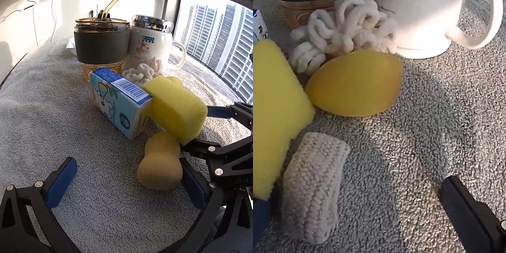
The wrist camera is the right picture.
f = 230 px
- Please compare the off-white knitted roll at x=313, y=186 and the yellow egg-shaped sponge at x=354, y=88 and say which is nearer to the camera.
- The off-white knitted roll.
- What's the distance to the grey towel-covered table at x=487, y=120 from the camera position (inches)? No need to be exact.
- 5 in.
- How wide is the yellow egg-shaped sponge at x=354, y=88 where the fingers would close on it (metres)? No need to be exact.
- 0.04 m.
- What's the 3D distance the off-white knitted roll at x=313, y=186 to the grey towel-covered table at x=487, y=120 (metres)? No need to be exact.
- 0.12 m.
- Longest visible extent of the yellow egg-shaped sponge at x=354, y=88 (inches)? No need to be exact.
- 2 in.
